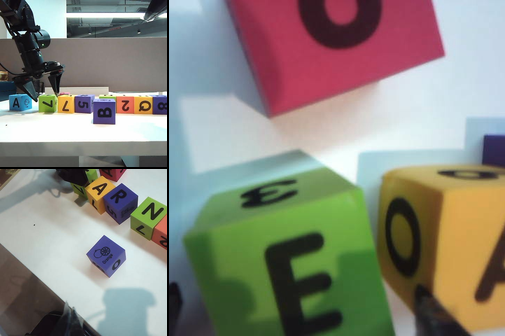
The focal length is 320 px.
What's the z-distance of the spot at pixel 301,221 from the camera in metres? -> 0.086 metres.
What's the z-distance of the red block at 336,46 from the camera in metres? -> 0.081 metres.
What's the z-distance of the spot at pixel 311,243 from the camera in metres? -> 0.087 metres.
